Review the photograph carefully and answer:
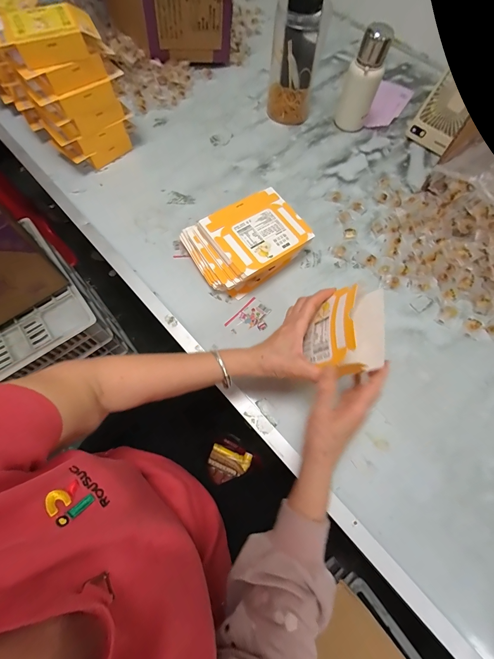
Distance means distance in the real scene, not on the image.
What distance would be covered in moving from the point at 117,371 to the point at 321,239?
0.460 metres

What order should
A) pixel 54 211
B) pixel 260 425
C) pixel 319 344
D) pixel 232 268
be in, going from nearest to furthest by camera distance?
pixel 319 344
pixel 260 425
pixel 232 268
pixel 54 211

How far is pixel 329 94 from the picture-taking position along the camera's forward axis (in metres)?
0.779

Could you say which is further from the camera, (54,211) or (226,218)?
(54,211)

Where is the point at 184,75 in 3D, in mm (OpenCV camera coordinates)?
(-170, -686, 758)

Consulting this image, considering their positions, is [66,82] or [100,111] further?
[100,111]

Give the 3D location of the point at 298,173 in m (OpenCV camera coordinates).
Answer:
(0.120, -0.364, 0.655)

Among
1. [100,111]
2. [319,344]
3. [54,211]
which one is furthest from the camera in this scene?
[54,211]

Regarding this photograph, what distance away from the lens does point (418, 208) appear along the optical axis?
0.593 m

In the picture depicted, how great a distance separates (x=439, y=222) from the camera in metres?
0.572

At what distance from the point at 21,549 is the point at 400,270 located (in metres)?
0.627

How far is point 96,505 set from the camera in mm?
233

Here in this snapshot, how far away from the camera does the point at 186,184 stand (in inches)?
24.82

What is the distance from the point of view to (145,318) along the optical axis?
1155 mm

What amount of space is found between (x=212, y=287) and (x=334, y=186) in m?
0.387

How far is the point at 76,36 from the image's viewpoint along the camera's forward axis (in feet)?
1.555

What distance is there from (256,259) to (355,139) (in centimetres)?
49.6

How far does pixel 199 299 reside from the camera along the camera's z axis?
52.1 centimetres

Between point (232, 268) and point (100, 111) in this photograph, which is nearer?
point (232, 268)

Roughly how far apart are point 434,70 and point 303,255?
81.8cm

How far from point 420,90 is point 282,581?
1181 mm

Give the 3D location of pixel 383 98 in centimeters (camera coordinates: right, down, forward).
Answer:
(37.1, -62.7, 76.4)

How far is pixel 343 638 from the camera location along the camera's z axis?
15.94 inches
